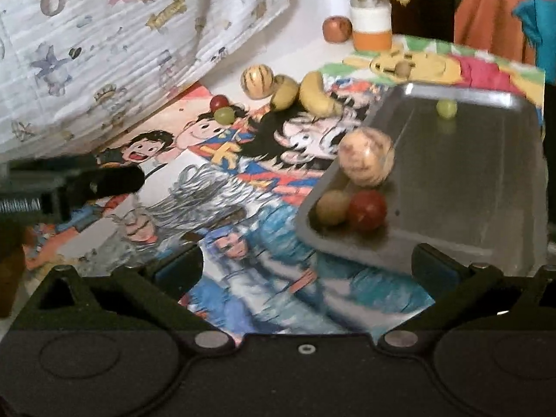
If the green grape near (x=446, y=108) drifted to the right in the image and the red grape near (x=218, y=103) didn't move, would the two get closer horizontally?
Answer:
no
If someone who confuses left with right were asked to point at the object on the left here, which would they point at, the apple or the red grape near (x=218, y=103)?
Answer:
the apple
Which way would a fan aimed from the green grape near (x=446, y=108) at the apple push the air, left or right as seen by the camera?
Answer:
left
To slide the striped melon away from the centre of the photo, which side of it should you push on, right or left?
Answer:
left
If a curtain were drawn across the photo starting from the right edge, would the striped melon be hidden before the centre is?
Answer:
yes
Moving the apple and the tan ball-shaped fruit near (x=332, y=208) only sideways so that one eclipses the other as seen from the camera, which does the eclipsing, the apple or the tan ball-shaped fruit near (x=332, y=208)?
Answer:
the tan ball-shaped fruit
